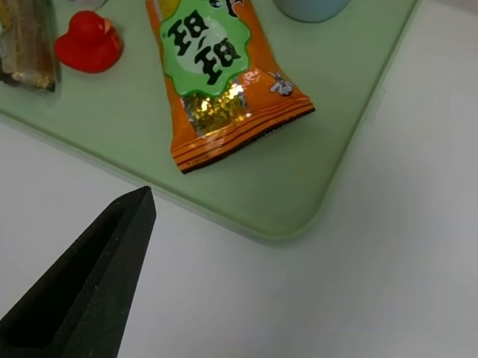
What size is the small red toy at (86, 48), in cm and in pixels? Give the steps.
Real size ≈ 4.7 cm
Edges: (74, 68), (107, 19)
Size in pixels = √((107 − 74)² + (68 − 19)²) = 59 px
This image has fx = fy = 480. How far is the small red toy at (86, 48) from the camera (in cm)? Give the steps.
Distance = focal length × real size / size in pixels = 480 × 4.7 / 59 = 38.2 cm
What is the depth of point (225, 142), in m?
0.348
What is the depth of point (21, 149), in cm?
39.2
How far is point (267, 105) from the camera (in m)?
0.341
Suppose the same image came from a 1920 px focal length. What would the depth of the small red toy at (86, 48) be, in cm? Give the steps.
Distance = focal length × real size / size in pixels = 1920 × 4.7 / 59 = 152.9 cm
